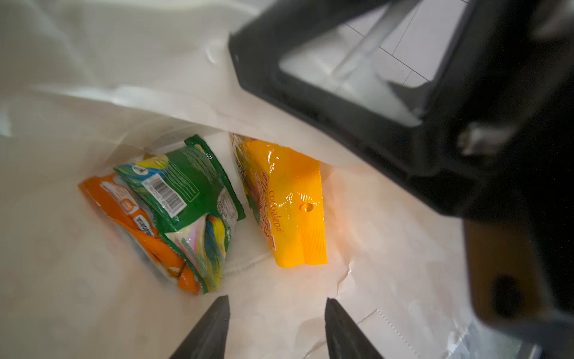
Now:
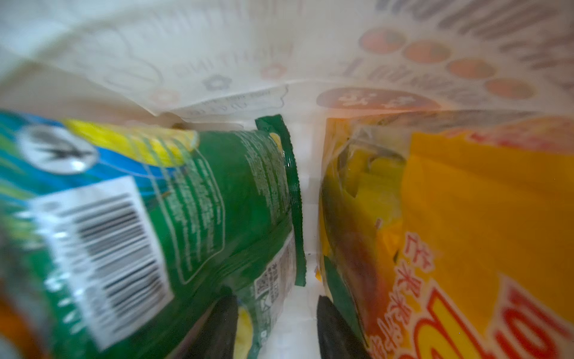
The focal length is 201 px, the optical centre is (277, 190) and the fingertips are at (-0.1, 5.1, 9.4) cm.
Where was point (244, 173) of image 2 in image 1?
[189, 165]
